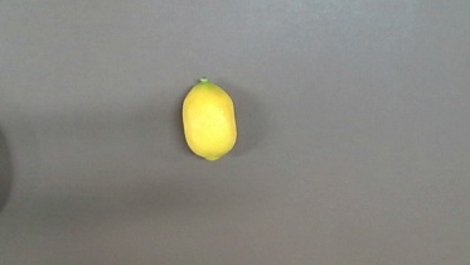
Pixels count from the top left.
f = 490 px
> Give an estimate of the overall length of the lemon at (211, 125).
92 millimeters
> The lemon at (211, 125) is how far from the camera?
530 millimeters
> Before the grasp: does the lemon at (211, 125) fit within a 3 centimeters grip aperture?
no
